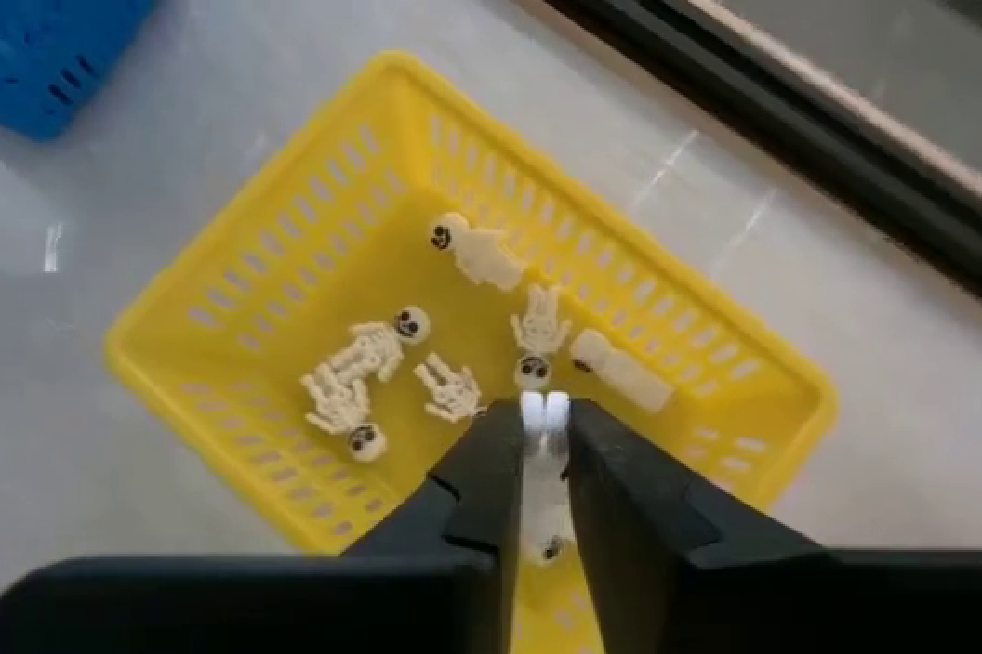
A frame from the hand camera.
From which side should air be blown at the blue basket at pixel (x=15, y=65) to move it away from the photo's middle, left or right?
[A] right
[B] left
A
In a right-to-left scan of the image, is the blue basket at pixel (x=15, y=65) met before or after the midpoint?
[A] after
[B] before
A
